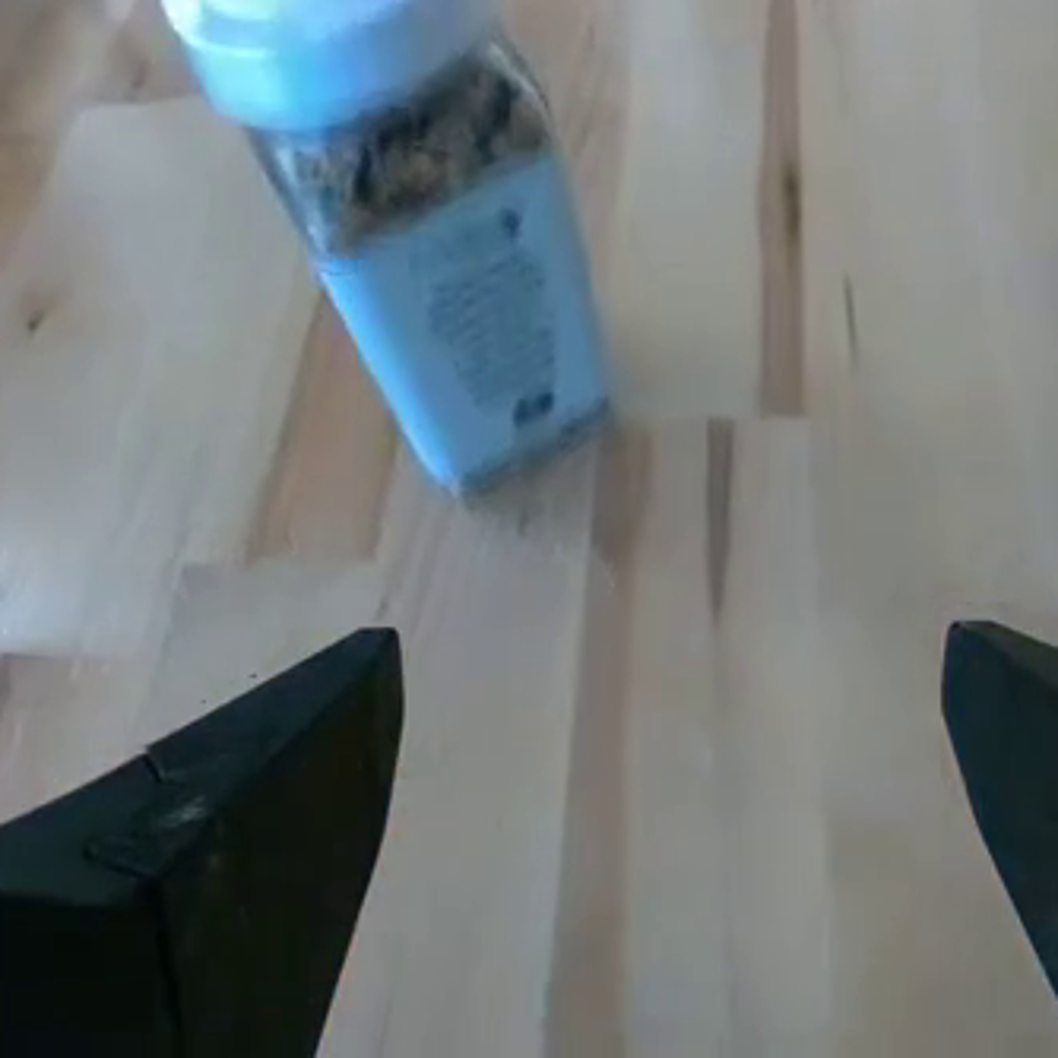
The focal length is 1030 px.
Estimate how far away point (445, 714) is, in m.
0.191
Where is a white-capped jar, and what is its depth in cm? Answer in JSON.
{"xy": [331, 11], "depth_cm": 12.9}
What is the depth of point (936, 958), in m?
0.156
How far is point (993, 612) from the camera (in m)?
0.182
